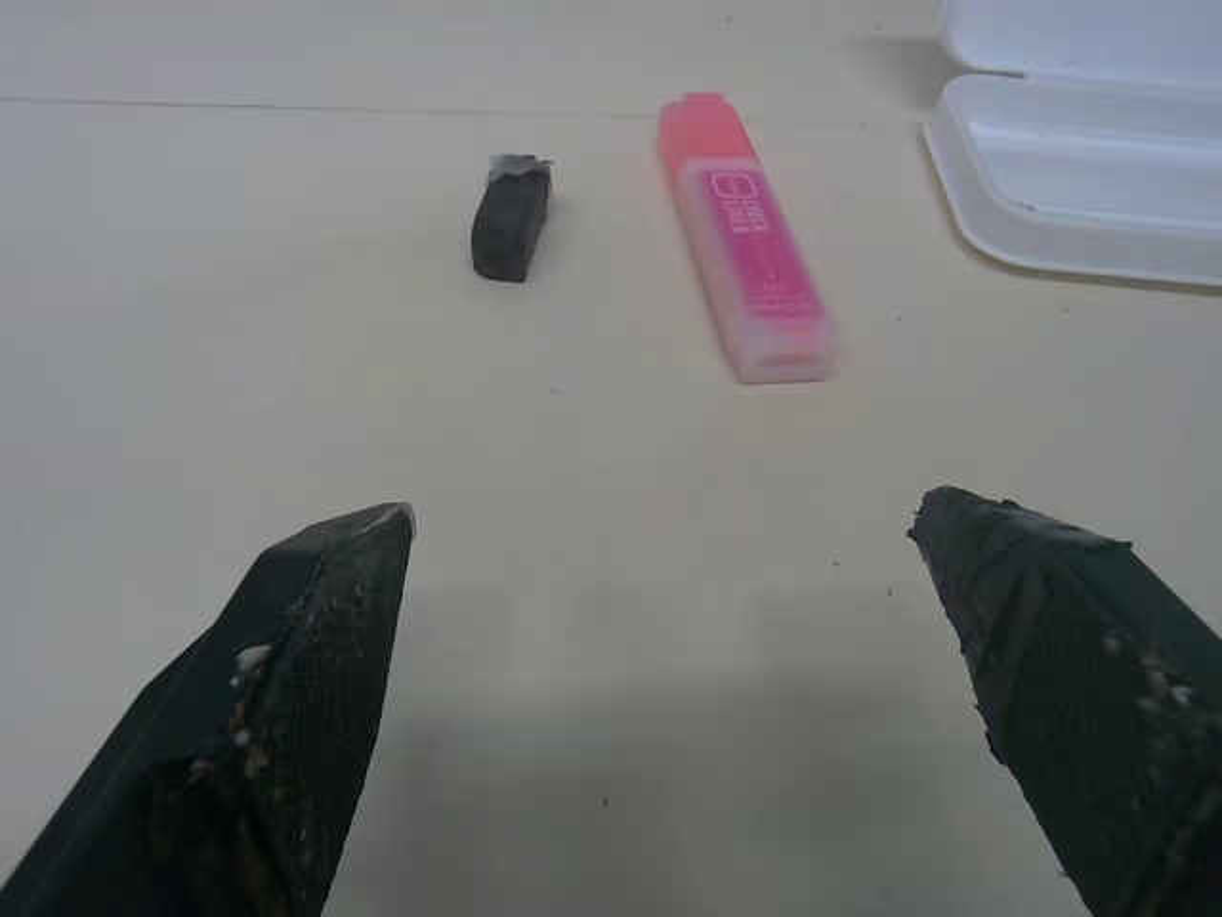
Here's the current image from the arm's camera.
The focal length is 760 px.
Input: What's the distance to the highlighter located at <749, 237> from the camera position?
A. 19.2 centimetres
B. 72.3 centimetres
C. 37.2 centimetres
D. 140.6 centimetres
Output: A.
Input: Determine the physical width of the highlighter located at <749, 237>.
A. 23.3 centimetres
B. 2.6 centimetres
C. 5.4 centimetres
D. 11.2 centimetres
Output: B.
